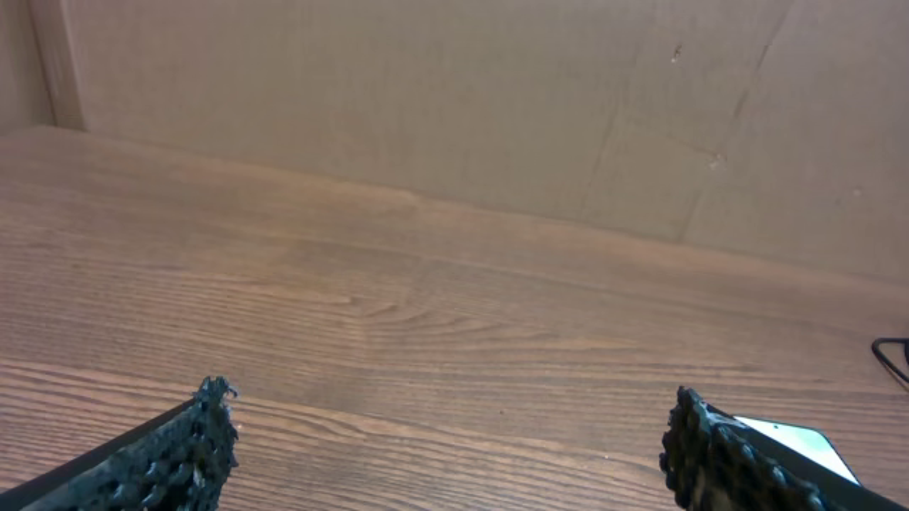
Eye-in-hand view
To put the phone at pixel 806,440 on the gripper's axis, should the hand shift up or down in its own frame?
Down
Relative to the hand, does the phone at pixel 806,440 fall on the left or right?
Right
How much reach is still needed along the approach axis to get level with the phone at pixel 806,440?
6.8 in
